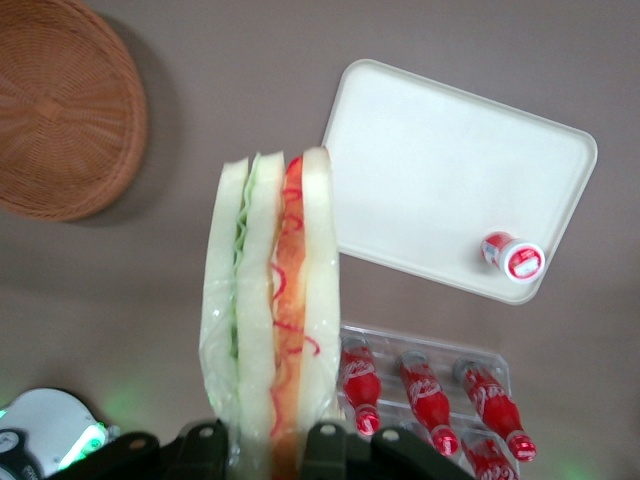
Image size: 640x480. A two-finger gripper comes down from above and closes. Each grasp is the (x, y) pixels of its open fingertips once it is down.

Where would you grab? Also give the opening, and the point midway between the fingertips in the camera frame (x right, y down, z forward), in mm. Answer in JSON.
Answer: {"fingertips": [[497, 448], [524, 419]], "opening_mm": 53, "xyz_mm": [241, 243, 495]}

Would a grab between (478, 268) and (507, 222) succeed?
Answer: No

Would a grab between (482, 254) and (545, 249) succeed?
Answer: Yes

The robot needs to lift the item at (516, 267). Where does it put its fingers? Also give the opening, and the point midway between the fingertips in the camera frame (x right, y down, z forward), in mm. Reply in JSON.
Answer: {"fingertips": [[498, 279], [528, 233]], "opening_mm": 76, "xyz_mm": [271, 17, 548]}

